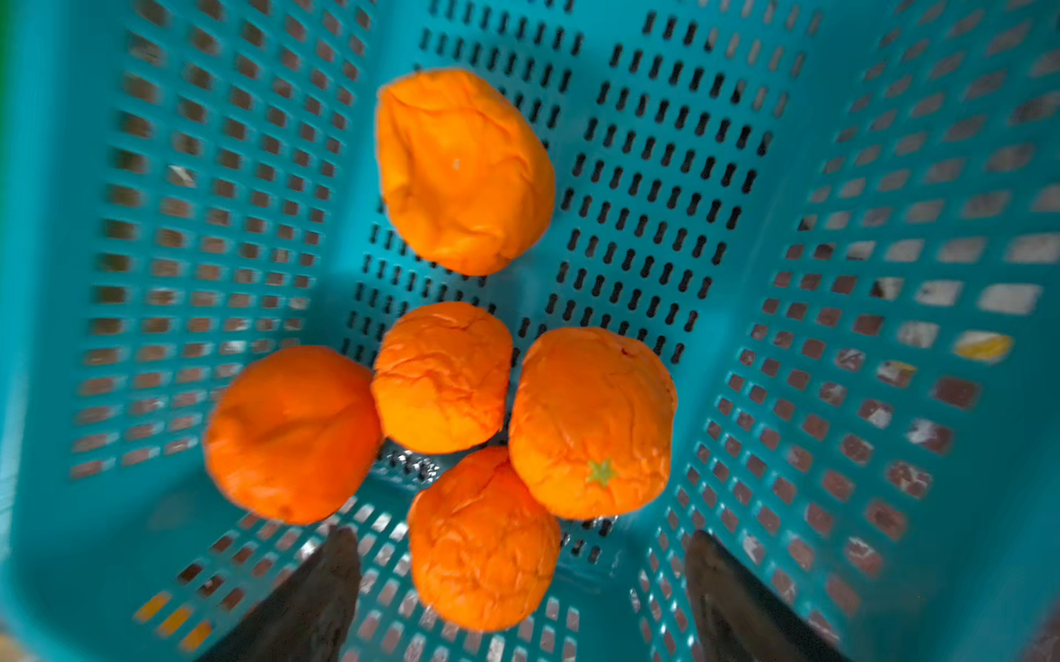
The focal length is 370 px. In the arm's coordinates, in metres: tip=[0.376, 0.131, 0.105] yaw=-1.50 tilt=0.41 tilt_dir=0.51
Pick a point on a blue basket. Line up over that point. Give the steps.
Blue basket: pixel (917, 172)
Going straight down, the gripper lands at: (536, 485)
Gap right in the image ≈ 0.110 m
Gap up in the image ≈ 0.092 m
Image right, in the arm's axes = (cos(yaw), sin(yaw)) = (cos(-1.50), sin(-1.50)) = (0.071, -0.997)
Image up, in the arm's axes = (-sin(yaw), cos(yaw)) = (0.997, 0.071)
Move = gap right × image right + gap up × image up = 0.110 × (0.071, -0.997) + 0.092 × (0.997, 0.071) = (0.100, -0.103) m
Goal = tip + move = (0.376, 0.131) + (0.100, -0.103) = (0.476, 0.028) m
Distance to move = √(0.100² + (-0.103)²) = 0.144 m
Lined up before the move (within 0.02 m)? 0.144 ≥ 0.02, so no
